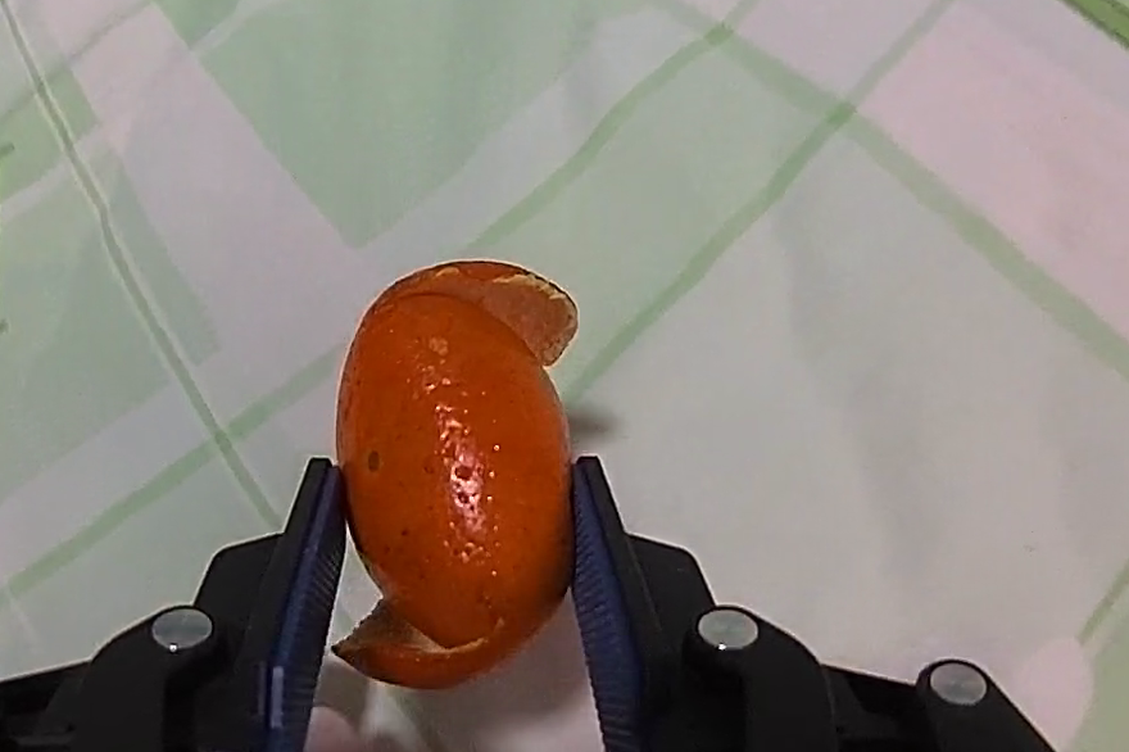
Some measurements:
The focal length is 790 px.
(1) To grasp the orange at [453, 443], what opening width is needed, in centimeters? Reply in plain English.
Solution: 3.2 cm, roughly.
